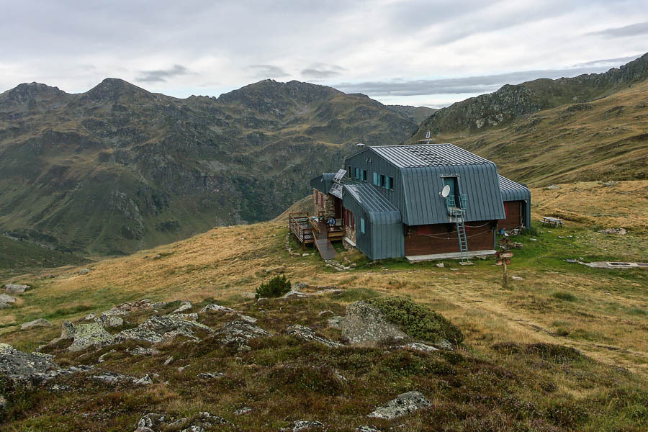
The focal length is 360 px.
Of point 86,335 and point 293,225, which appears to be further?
point 293,225

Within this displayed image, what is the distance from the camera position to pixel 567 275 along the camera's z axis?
78.1 ft

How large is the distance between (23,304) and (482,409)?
37919 mm

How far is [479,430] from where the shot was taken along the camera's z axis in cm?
582

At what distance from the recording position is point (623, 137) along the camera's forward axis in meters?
77.0

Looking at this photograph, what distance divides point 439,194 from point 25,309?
34140mm

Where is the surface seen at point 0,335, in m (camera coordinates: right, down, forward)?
(-16.64, 6.16, 18.75)

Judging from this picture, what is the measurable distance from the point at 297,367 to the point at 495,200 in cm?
2569

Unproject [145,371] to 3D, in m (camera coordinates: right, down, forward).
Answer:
(-4.55, 3.97, 9.28)

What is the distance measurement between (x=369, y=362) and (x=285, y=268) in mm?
22754

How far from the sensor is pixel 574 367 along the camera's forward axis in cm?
1013

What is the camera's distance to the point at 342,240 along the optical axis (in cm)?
3531

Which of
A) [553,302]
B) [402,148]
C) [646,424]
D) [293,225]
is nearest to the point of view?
[646,424]

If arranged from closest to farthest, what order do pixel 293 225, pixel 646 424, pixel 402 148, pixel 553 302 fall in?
pixel 646 424
pixel 553 302
pixel 402 148
pixel 293 225

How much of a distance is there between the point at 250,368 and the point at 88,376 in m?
3.67

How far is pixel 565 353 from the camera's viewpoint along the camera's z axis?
11047mm

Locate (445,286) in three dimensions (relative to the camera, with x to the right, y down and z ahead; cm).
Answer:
(728, 426, 2189)

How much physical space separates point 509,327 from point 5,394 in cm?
1507

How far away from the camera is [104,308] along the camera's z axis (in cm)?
2677

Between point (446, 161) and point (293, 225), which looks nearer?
point (446, 161)

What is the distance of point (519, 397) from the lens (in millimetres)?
7363

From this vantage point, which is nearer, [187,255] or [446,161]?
[446,161]

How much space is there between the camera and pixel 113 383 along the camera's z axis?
26.6 feet
